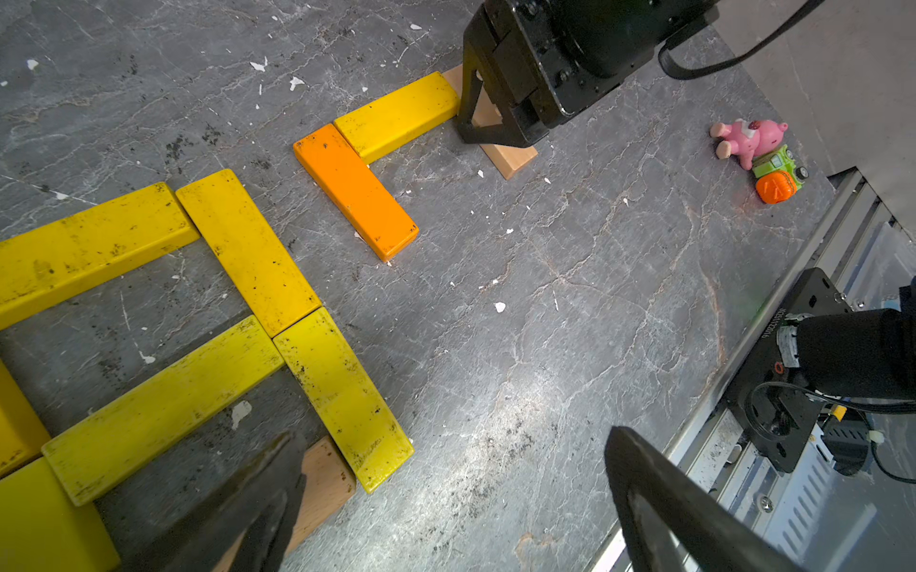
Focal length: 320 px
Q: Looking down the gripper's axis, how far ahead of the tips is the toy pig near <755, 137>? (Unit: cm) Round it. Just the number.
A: 29
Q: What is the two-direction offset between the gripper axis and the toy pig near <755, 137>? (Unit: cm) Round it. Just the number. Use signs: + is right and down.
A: [+30, -6]
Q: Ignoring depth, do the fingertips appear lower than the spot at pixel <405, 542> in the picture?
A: no
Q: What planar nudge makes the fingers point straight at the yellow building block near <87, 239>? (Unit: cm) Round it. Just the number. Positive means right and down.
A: [-18, -3]
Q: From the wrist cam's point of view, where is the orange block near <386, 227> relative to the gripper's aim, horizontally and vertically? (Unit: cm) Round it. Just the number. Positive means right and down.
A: [-4, -2]
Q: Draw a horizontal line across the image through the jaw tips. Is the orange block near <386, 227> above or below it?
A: above
